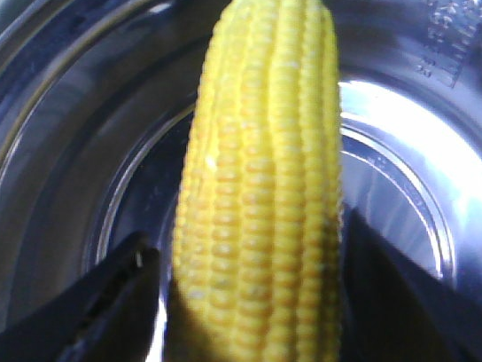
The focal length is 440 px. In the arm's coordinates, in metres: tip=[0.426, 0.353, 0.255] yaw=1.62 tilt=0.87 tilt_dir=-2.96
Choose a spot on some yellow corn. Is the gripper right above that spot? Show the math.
Yellow corn: pixel (254, 299)
Spot straight below the gripper: (252, 260)
Offset right in the image: about 0.005 m
Offset up in the image: about -0.014 m
Image right, in the arm's axes = (cos(yaw), sin(yaw)) = (cos(1.62), sin(1.62)) = (-0.049, 0.999)
Image up, in the arm's axes = (-sin(yaw), cos(yaw)) = (-0.999, -0.049)
Move = offset right * image right + offset up * image up = 0.005 * (-0.049, 0.999) + (-0.014) * (-0.999, -0.049) = (0.014, 0.006) m
New position = tip + move = (0.426, 0.353) + (0.014, 0.006) = (0.440, 0.359) m
Distance to move = sqrt(0.014^2 + 0.006^2) = 0.015 m
Lined up (within 0.02 m)? 0.015 < 0.02, so yes
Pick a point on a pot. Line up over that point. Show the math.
Pot: pixel (77, 104)
Spot straight below the gripper: (252, 260)
Offset right in the image: about -0.074 m
Offset up in the image: about 0.072 m
Image right, in the arm's axes = (cos(yaw), sin(yaw)) = (cos(1.62), sin(1.62)) = (-0.049, 0.999)
Image up, in the arm's axes = (-sin(yaw), cos(yaw)) = (-0.999, -0.049)
Move = offset right * image right + offset up * image up = -0.074 * (-0.049, 0.999) + 0.072 * (-0.999, -0.049) = (-0.068, -0.077) m
New position = tip + move = (0.426, 0.353) + (-0.068, -0.077) = (0.358, 0.276) m
Distance to move = sqrt((-0.068)^2 + (-0.077)^2) = 0.103 m
Already lined up (within 0.02 m)? 0.103 >= 0.02, so no
